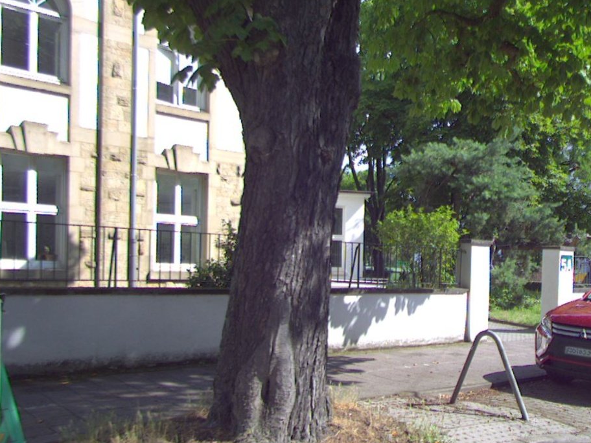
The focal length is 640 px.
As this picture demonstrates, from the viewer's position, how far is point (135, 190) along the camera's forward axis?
14.8m

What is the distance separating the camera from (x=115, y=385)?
24.1 ft

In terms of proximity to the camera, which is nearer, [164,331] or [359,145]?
[164,331]

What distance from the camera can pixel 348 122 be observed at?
5164mm

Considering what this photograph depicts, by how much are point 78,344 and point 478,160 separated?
15.9 m

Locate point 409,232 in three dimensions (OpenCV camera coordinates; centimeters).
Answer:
(215, 18, 1195)

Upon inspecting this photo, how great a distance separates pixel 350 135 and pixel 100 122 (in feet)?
34.0

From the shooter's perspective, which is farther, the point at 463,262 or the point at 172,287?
the point at 463,262

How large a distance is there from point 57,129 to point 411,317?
26.9 feet

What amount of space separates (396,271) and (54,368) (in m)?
5.71

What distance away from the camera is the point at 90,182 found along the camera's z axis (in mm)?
14381

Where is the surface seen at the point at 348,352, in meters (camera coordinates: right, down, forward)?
(0.86, 2.01, 10.19)

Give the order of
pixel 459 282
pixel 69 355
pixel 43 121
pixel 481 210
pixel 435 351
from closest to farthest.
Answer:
pixel 69 355
pixel 435 351
pixel 459 282
pixel 43 121
pixel 481 210

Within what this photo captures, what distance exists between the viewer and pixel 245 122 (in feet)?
15.7

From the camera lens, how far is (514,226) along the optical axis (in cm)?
1988

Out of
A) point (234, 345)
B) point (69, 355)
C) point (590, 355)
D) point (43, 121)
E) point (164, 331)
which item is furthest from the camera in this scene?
point (43, 121)

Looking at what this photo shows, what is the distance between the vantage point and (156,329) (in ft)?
28.2

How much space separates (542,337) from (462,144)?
47.3 ft

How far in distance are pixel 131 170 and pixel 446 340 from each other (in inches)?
305

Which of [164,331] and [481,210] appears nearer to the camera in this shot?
[164,331]

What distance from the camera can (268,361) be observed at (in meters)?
4.64

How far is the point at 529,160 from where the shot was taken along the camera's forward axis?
25.9 m

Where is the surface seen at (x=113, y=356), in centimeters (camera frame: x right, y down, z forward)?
(-223, 163, 828)
